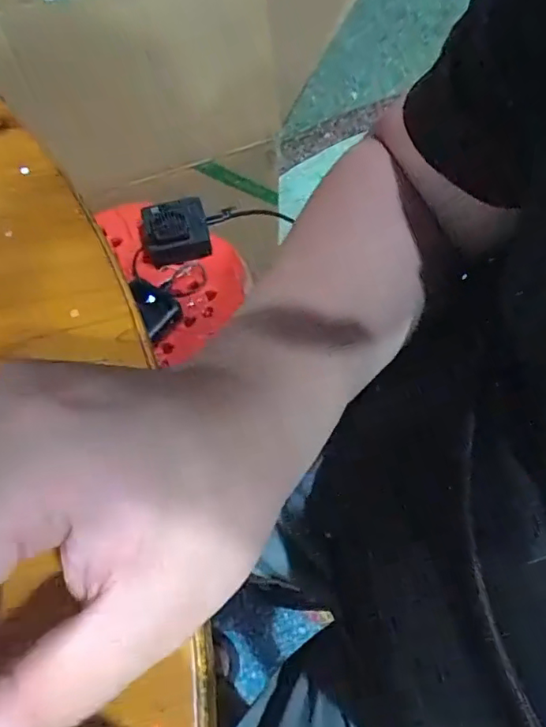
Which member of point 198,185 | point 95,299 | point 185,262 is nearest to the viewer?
point 95,299

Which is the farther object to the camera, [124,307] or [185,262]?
[185,262]

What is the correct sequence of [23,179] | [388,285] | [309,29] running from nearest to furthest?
[388,285] < [23,179] < [309,29]

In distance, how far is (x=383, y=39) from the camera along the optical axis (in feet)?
5.010

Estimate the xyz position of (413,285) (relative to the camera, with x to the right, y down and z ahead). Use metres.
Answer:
(0.078, -0.044, 0.303)

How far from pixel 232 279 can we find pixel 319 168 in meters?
0.800

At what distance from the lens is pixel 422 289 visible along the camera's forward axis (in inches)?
11.82

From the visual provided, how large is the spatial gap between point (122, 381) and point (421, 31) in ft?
6.124

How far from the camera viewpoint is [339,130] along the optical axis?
144.5cm

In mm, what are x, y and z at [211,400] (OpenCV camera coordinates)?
(-20, 12, 179)

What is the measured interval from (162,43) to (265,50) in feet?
0.754

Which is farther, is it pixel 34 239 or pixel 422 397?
pixel 34 239

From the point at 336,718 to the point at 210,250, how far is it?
504 millimetres

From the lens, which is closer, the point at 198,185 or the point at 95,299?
the point at 95,299

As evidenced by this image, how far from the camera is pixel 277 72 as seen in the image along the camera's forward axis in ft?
3.208

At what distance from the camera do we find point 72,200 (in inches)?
14.08

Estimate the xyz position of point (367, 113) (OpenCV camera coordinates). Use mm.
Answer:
(254, -672, 1464)

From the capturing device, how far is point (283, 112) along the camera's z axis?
3.684 feet

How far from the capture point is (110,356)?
12.42 inches

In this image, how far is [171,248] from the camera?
664 mm

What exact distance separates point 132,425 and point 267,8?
2.688ft

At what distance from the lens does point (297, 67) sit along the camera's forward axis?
3.342 feet
